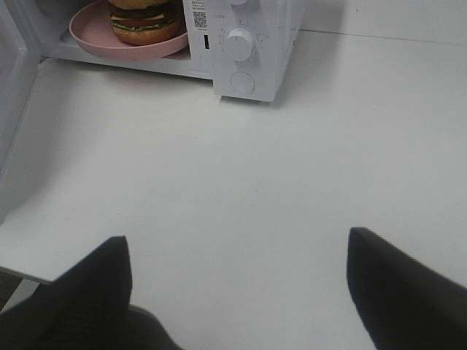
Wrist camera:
Looking at the picture, what's the actual width of the round button located at x=242, y=82?
Approx. 34 mm.
Checking: how far is the pink plate from my camera right now?
Approx. 623 mm.
